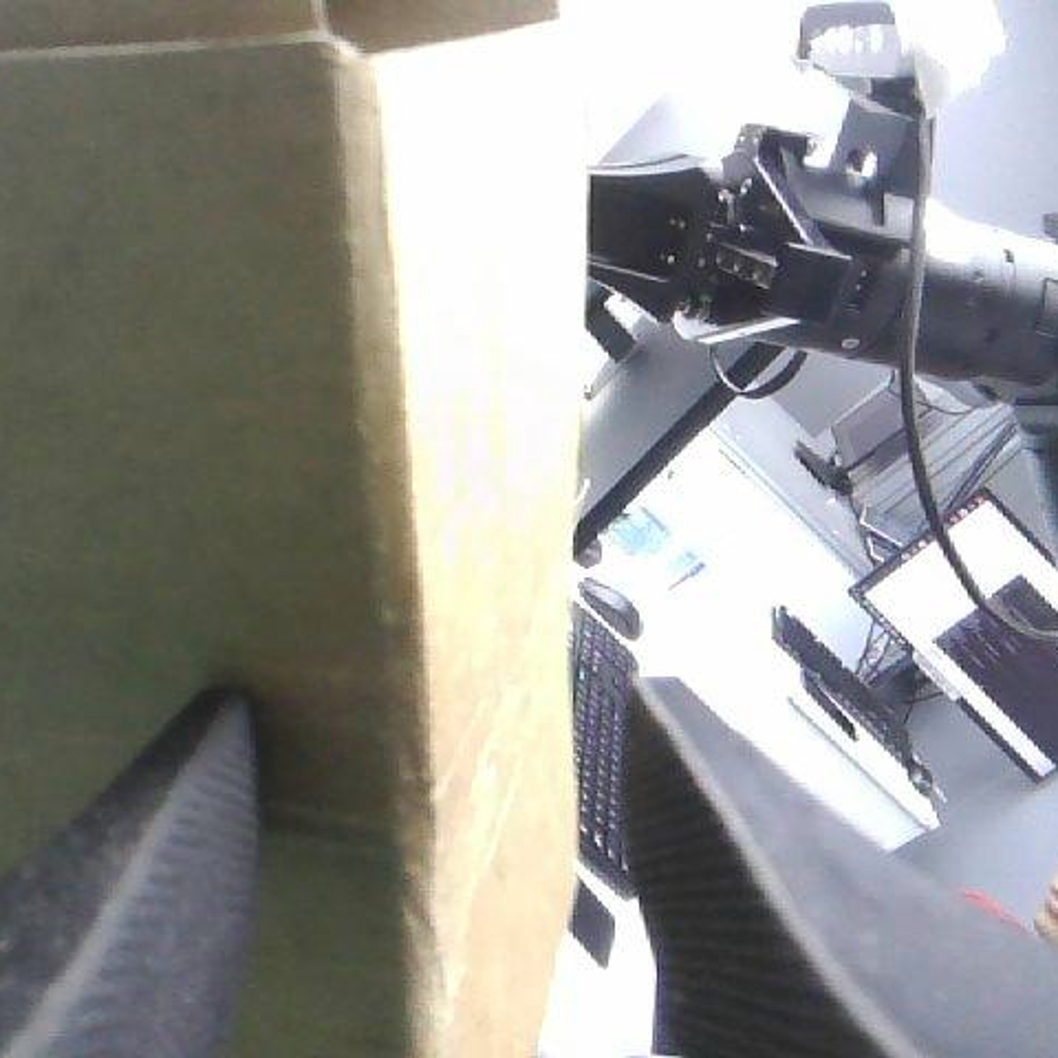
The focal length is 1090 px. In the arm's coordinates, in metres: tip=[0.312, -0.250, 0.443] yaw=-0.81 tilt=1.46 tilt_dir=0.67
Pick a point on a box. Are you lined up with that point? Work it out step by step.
Box: at (155, 325)
Going straight down, the gripper lands at: (397, 804)
Gap right in the image ≈ -0.052 m
Gap up in the image ≈ 0.007 m
Image right, in the arm's axes = (cos(yaw), sin(yaw)) = (cos(-0.81), sin(-0.81)) = (0.689, -0.724)
Image up, in the arm's axes = (-sin(yaw), cos(yaw)) = (0.724, 0.689)
Move = gap right * image right + gap up * image up = -0.052 * (0.689, -0.724) + 0.007 * (0.724, 0.689) = (-0.031, 0.042) m
Target = tip + move = (0.312, -0.250) + (-0.031, 0.042) = (0.281, -0.208) m
Distance to move = sqrt((-0.031)^2 + 0.042^2) = 0.052 m
Lined up (within 0.02 m)? 0.052 >= 0.02, so no
